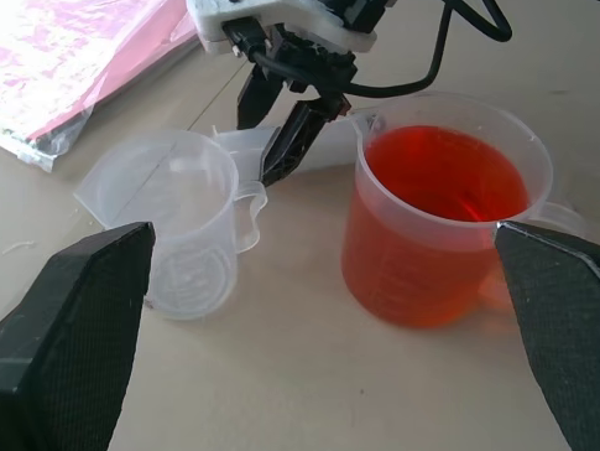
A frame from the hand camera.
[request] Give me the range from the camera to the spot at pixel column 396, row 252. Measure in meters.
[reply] 0.24 m.
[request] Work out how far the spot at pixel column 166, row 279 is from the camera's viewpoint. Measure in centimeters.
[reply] Looks like 27 cm.
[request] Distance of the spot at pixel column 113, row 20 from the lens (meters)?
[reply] Its depth is about 0.42 m.
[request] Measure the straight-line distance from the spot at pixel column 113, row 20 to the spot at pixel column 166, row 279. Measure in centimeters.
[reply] Straight line: 27 cm.
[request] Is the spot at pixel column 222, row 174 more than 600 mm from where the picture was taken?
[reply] nope
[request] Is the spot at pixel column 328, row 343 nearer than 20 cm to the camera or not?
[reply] nope
